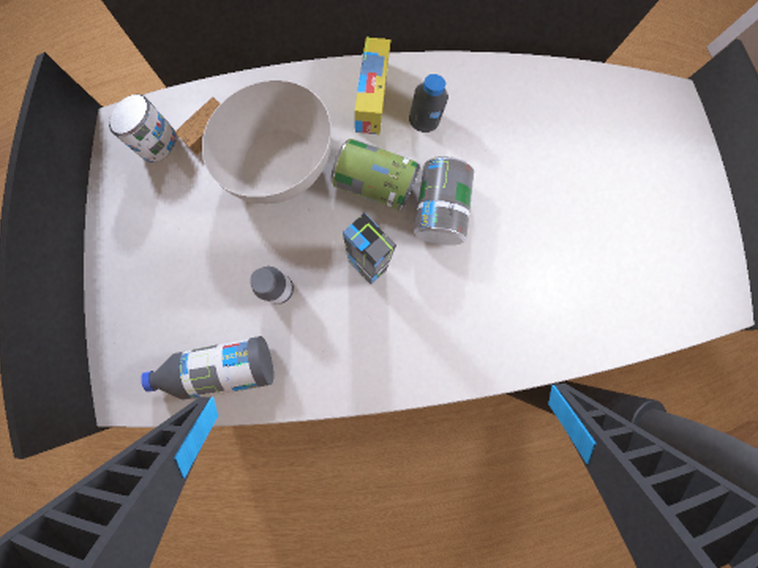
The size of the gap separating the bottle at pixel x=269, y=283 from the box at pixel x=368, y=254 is 8.6 cm.
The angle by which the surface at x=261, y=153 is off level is 0°.
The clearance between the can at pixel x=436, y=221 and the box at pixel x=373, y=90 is 9.0 cm.
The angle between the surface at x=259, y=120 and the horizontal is 57°.
